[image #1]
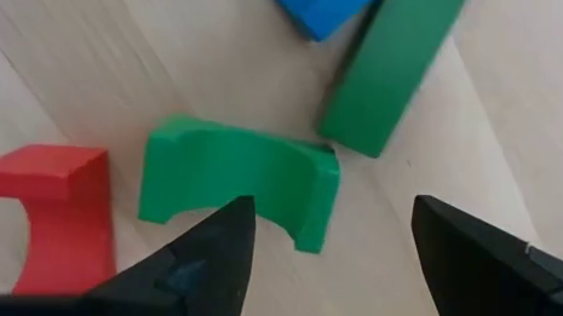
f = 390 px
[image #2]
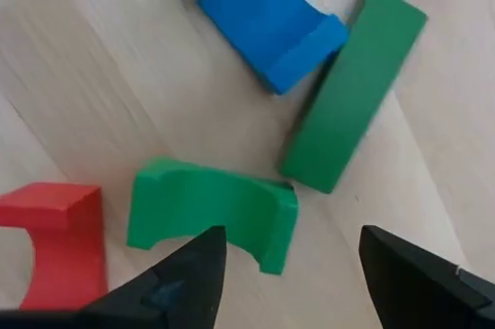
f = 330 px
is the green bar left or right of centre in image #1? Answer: right
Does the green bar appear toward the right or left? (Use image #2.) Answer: right
